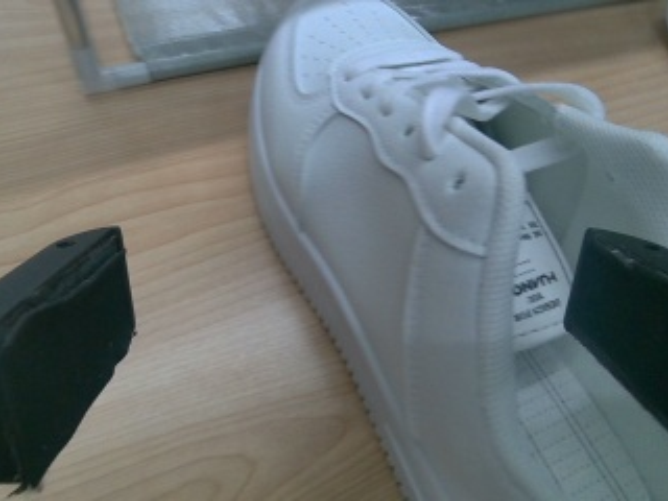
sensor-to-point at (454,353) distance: 12.5 centimetres
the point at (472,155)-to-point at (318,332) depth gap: 7.0 centimetres
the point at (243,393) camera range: 17.3 centimetres
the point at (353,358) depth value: 16.8 centimetres
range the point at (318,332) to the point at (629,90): 27.4 centimetres
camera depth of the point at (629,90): 30.6 centimetres
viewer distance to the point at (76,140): 22.1 centimetres
